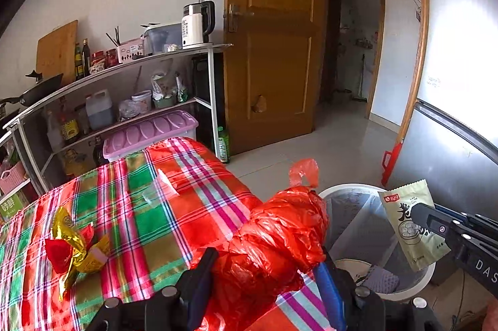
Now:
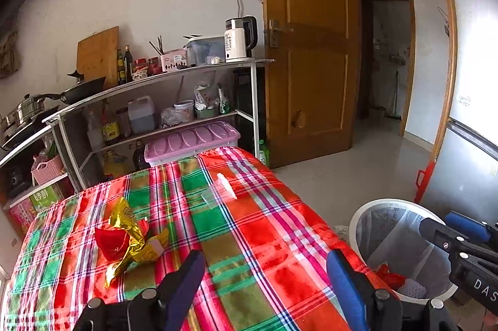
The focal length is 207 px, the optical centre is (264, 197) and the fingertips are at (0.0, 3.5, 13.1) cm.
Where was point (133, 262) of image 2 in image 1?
[80, 273]
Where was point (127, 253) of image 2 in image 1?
[72, 264]
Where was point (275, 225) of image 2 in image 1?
[218, 222]
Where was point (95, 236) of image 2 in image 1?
[46, 247]
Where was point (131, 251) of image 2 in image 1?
[75, 262]
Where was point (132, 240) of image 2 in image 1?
[75, 251]
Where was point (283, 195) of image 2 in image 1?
[230, 187]
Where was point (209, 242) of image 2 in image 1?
[151, 246]
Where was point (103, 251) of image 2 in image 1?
[53, 263]
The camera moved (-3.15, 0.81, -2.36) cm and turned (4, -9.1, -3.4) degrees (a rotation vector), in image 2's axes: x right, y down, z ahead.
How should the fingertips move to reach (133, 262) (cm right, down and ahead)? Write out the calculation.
Match in image 1: (80, 273)
Lens distortion: too large to triangulate
Depth by eye ≈ 21.1 cm
Right of the camera ≈ -16.3 cm
Down from the camera ≈ 8.1 cm
From the fingertips = (right, down, depth) - fingertips = (-16.3, 8.1, 21.1) - (0.0, 3.5, 13.1) = (-16.3, 4.6, 8.0) cm
Between the fingers? no
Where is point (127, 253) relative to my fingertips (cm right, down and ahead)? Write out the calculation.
Match in image 1: (72, 264)
Lens distortion: too large to triangulate
Depth by eye ≈ 18.4 cm
Right of the camera ≈ -14.9 cm
Down from the camera ≈ 6.1 cm
From the fingertips = (right, down, depth) - fingertips = (-14.9, 6.1, 18.4) - (0.0, 3.5, 13.1) = (-14.9, 2.6, 5.3) cm
Between the fingers? no
